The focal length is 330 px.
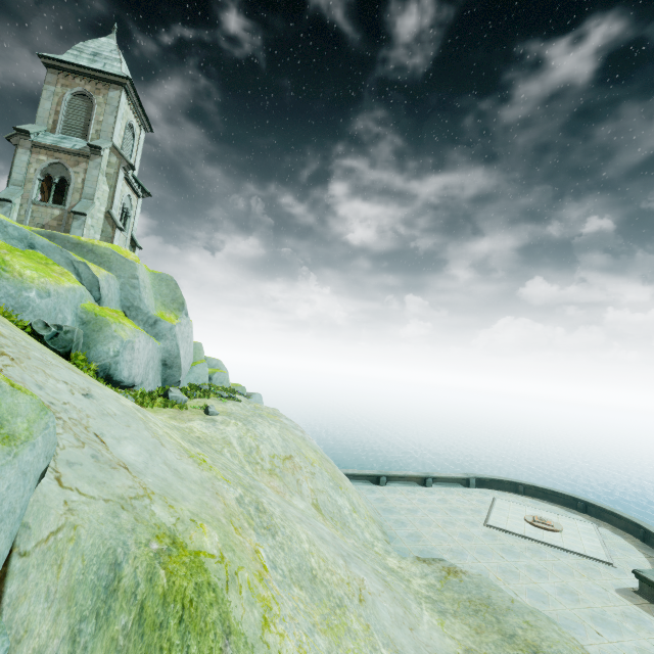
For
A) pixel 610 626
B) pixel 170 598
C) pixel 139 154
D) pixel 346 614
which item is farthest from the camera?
pixel 139 154

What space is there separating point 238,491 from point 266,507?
979mm

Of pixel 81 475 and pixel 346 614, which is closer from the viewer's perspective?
pixel 81 475

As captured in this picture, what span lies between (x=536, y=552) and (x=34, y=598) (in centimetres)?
2053

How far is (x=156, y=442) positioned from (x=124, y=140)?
27.3m

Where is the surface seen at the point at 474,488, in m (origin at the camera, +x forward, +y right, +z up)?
(25.11, 11.34, -12.44)

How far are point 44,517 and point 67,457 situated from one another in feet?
3.39

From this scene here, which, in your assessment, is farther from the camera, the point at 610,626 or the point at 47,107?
the point at 47,107

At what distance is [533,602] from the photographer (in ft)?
41.2

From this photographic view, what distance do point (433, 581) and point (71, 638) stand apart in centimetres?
1298

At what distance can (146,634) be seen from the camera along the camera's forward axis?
13.1 feet

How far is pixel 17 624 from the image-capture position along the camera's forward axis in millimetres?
3520

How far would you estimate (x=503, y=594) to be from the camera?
1216cm

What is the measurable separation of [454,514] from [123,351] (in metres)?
20.4

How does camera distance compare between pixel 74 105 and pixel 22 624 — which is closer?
pixel 22 624

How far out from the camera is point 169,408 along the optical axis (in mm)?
14070

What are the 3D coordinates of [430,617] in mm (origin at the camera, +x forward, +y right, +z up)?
(10164, 3224, -9036)

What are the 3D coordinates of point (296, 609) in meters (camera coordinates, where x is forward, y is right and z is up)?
(6.25, -0.58, -5.40)

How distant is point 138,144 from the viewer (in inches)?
1097

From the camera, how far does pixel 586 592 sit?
44.4 ft

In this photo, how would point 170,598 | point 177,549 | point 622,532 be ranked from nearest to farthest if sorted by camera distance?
point 170,598, point 177,549, point 622,532

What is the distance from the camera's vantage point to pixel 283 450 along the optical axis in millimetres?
14969

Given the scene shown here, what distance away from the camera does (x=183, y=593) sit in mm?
4305
